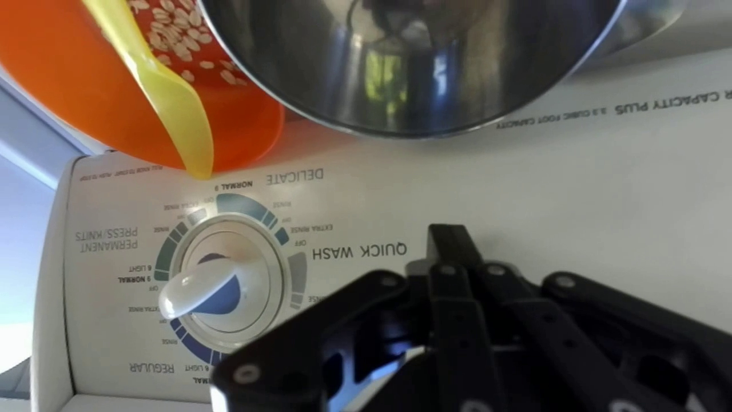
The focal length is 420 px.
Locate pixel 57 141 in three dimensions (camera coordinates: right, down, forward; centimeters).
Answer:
(-25.7, -5.5, 34.6)

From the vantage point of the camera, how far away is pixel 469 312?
99mm

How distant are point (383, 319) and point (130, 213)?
0.634ft

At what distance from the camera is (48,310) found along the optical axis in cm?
25.0

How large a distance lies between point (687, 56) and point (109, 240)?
0.986 feet

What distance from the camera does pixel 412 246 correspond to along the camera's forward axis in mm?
191

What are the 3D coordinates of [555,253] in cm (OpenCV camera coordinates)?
(7.7, 1.9, 17.4)

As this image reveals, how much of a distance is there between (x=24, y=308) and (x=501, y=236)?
37.7 cm

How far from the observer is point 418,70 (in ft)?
0.51

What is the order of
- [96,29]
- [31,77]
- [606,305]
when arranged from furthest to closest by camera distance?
[96,29], [31,77], [606,305]

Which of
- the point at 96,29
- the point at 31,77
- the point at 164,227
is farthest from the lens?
the point at 164,227

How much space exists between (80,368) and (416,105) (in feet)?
0.83

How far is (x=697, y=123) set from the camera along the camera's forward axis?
0.529 feet

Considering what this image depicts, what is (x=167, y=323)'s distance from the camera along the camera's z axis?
0.23m

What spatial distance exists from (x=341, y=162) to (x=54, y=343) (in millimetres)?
207

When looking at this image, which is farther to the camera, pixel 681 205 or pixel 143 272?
pixel 143 272

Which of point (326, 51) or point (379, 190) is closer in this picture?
point (326, 51)

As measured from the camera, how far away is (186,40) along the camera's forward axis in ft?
0.68

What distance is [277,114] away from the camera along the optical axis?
0.19 meters

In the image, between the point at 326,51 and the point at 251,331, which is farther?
the point at 251,331

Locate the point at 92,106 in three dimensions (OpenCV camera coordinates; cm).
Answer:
(-13.8, -5.1, 21.0)

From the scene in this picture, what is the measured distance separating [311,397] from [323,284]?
0.12m

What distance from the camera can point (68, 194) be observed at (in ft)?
0.86
